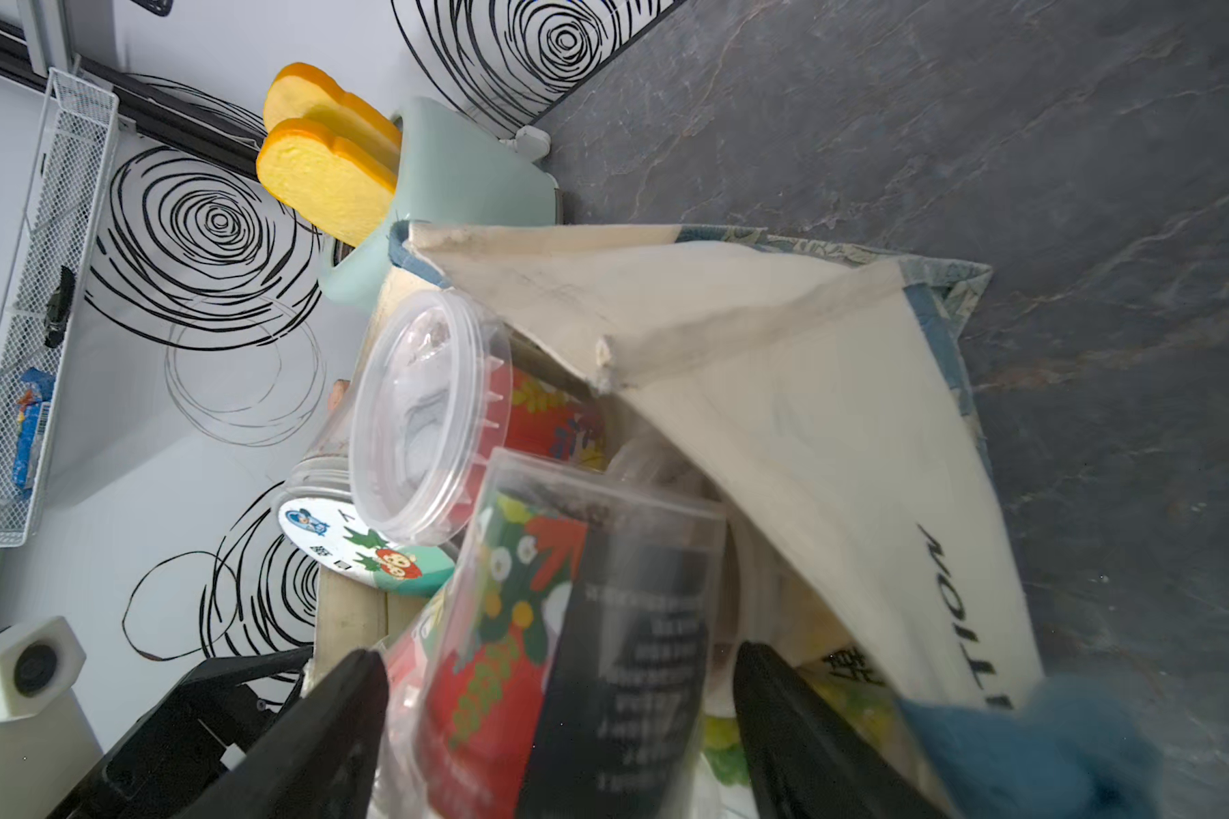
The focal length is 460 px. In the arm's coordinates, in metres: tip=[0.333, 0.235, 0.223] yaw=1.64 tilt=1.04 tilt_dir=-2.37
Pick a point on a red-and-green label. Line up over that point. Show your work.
Red-and-green label: pixel (557, 624)
Spot straight below the gripper: (562, 669)
Gap right in the image ≈ 0.014 m
Gap up in the image ≈ 0.012 m
Image right, in the arm's axes = (cos(yaw), sin(yaw)) = (cos(1.64), sin(1.64)) = (-0.069, 0.998)
Image up, in the arm's axes = (-sin(yaw), cos(yaw)) = (-0.998, -0.069)
Move = gap right × image right + gap up × image up = 0.014 × (-0.069, 0.998) + 0.012 × (-0.998, -0.069) = (-0.013, 0.013) m
New position = tip + move = (0.333, 0.235) + (-0.013, 0.013) = (0.320, 0.248) m
Length of the move = √((-0.013)² + 0.013²) = 0.018 m
Lined up already (within 0.02 m)? 0.018 < 0.02, so yes
